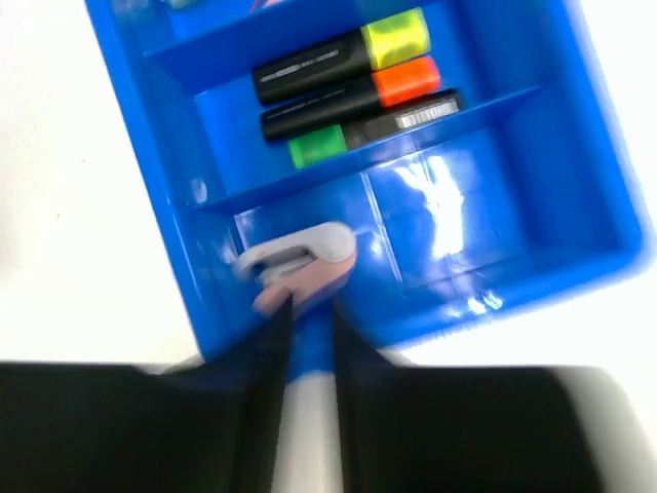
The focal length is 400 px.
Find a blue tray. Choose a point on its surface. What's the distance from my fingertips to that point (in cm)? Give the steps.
Where the fingertips would meet: pixel (311, 297), depth ≈ 14.9 cm
Blue tray: pixel (489, 210), depth ≈ 24.4 cm
Forward = object depth − fingertip depth = 24.4 − 14.9 = 9.5 cm
Right of the fingertips ≈ 10.4 cm
Down from the fingertips ≈ -4.2 cm
Straight-line distance = √(forward² + right² + down²) = √(9.5² + 10.4² + (-4.2)²) = 14.7 cm
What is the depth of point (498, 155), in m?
0.241
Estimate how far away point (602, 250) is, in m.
0.174
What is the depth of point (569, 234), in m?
0.205
